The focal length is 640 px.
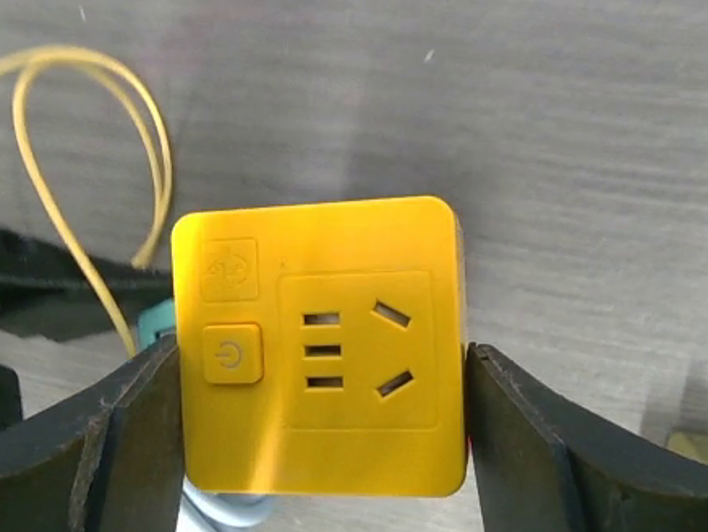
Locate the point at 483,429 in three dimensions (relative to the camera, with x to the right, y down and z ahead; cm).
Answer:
(2.6, 3.3, 12.8)

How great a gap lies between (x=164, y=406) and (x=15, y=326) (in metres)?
0.11

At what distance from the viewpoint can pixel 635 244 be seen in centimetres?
23.7

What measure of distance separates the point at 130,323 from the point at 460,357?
0.405ft

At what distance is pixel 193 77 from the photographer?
0.884 feet

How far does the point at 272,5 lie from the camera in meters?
0.26

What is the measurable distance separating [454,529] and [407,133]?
16.3 centimetres

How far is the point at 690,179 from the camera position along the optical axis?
23.1cm

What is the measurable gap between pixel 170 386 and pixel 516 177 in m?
0.17

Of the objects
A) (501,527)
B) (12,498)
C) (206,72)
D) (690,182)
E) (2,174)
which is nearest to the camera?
(12,498)

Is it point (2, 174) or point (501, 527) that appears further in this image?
point (2, 174)

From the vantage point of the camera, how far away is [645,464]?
75 millimetres

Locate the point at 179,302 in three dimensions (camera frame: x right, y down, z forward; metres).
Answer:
(-0.037, 0.008, 0.132)

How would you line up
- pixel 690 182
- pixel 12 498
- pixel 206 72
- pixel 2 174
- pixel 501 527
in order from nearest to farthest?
pixel 12 498 → pixel 501 527 → pixel 690 182 → pixel 206 72 → pixel 2 174

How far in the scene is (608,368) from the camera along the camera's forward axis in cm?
24.2

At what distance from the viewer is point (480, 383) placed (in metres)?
0.13

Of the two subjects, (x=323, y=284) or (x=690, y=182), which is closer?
(x=323, y=284)

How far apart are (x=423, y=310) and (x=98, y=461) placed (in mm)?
64

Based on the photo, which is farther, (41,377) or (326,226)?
(41,377)

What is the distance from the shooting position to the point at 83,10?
0.28m

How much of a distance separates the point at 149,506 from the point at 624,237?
0.642ft

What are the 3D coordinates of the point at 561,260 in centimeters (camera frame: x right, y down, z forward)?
(7.9, -0.2, 24.3)

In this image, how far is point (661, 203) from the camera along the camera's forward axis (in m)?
0.23
